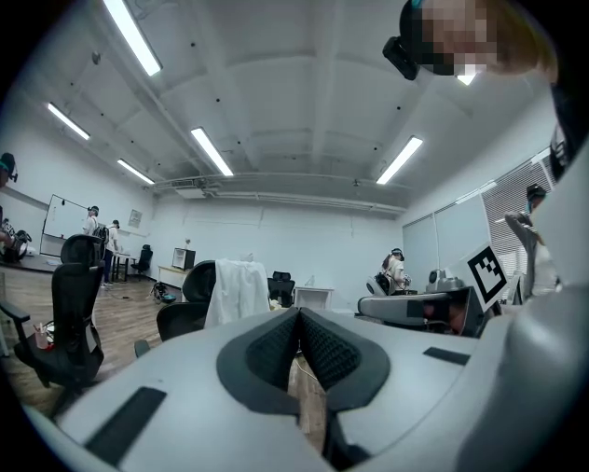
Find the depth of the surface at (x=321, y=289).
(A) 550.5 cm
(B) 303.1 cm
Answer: B
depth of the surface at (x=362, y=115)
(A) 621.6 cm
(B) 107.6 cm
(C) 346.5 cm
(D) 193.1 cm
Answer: D
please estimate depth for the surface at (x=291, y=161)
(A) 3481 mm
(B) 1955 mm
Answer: A
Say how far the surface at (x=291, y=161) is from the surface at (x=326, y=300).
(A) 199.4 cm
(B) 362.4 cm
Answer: B
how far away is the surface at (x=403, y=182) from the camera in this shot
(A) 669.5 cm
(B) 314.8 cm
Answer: B
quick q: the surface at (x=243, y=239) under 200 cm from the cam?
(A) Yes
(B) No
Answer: B
